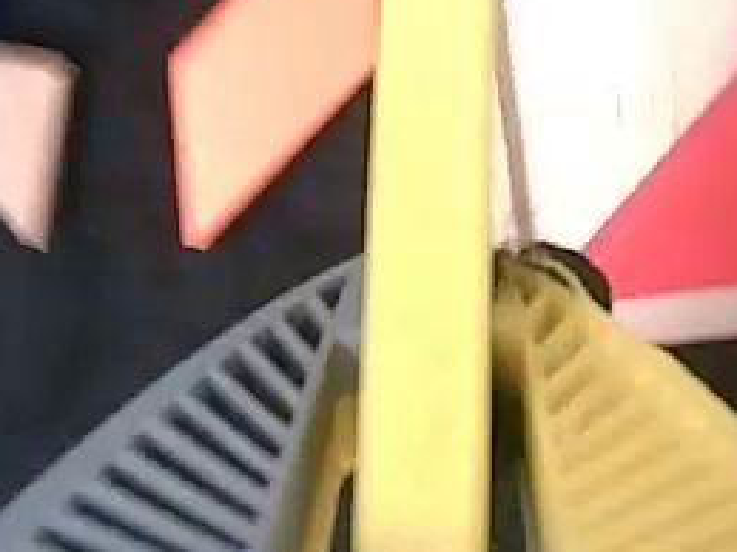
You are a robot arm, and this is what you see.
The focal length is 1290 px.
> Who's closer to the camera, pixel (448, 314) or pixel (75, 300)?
Pixel (448, 314).
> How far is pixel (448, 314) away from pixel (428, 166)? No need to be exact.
1 cm.
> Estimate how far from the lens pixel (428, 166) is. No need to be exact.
10 cm.
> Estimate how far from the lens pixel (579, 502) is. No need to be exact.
10 cm.
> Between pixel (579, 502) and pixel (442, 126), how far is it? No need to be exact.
3 cm.
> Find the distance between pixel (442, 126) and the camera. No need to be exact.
10 cm.
